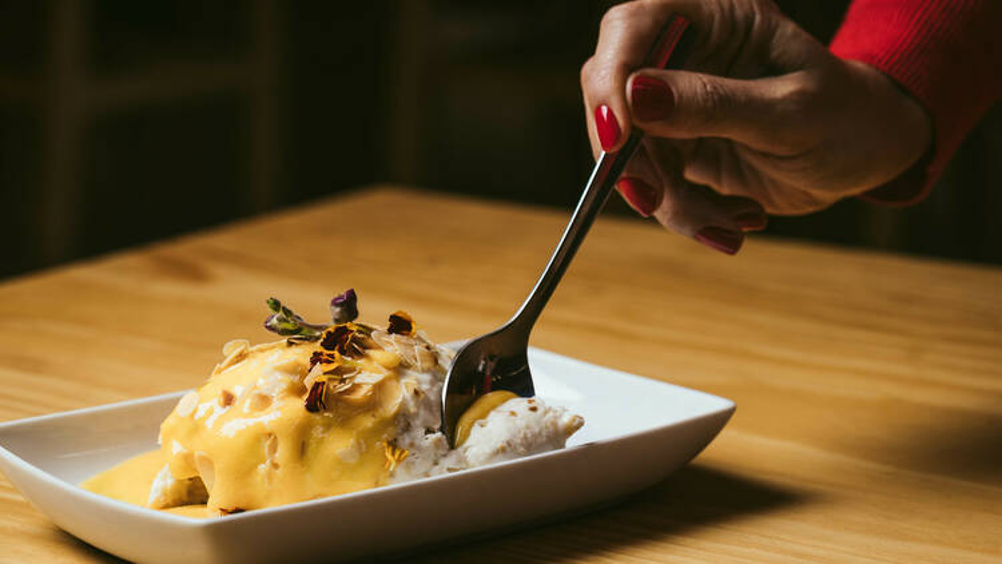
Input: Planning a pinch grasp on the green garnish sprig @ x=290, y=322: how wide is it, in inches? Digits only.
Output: 0.3
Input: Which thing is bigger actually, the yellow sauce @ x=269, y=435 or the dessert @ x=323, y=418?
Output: dessert
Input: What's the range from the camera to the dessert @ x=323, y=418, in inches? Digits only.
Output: 24.1
